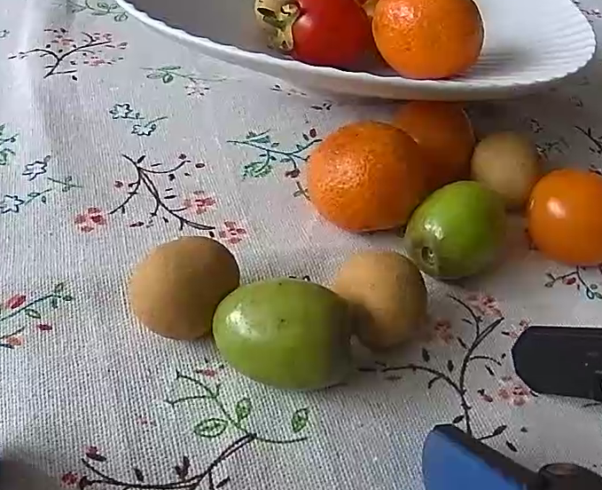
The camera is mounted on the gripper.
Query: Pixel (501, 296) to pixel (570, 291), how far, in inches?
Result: The distance is about 1 inch.
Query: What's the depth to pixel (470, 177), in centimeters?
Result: About 23 centimeters from the camera.
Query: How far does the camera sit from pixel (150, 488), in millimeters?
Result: Roughly 138 millimeters from the viewpoint.
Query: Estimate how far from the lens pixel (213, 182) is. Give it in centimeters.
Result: Estimated at 22 centimeters.
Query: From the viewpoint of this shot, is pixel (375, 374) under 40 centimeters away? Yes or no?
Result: Yes.
